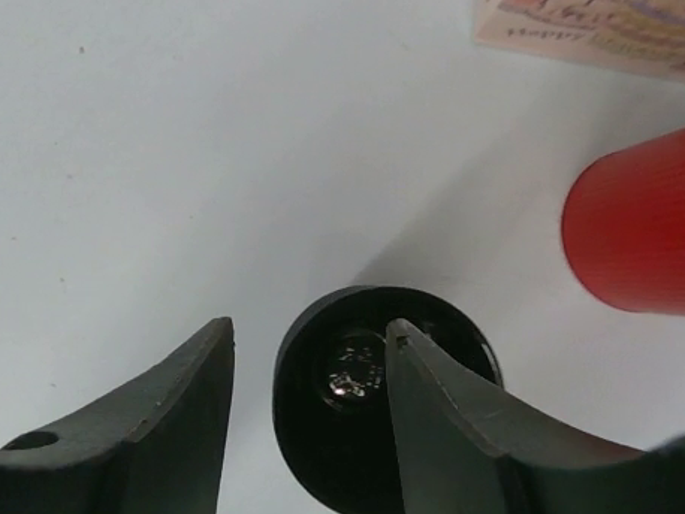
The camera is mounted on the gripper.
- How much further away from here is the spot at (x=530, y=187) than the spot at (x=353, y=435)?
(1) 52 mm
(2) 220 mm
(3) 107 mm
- (3) 107 mm
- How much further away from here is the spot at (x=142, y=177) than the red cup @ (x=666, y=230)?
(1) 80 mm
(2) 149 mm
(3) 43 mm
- (1) 80 mm
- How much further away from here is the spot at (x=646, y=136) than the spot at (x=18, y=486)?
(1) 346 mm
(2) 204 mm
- (1) 346 mm
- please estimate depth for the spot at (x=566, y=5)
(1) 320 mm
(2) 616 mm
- (1) 320 mm
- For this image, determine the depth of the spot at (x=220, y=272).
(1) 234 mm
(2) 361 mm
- (2) 361 mm
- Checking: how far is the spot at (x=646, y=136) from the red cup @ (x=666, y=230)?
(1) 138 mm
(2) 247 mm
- (1) 138 mm
